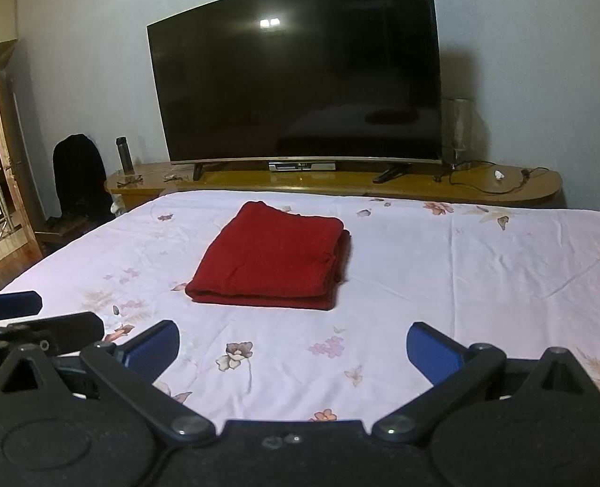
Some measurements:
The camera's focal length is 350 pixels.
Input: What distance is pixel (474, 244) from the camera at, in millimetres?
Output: 591mm.
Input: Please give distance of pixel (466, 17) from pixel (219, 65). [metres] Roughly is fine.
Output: 1.03m.
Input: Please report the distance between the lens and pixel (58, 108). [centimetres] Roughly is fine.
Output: 216cm.
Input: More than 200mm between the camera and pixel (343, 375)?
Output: Yes.
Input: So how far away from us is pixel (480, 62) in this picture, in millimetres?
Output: 1152mm.
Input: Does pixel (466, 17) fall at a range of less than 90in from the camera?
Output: Yes.
